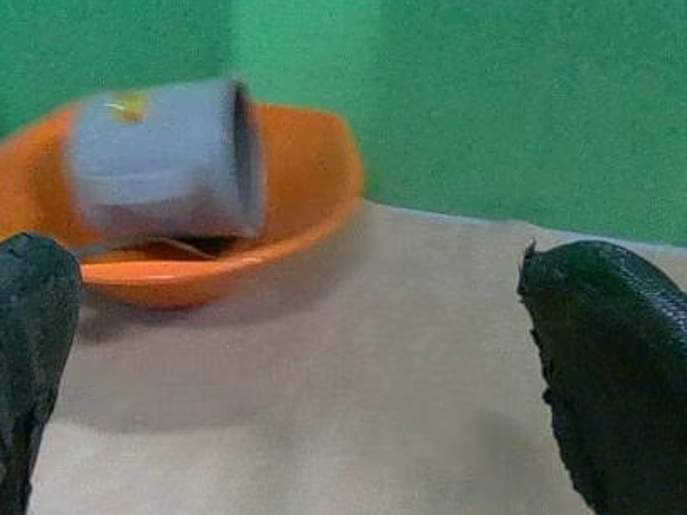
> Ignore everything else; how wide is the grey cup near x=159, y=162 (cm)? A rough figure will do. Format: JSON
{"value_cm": 10}
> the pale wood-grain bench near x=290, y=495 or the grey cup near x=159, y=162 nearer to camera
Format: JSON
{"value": "pale wood-grain bench"}
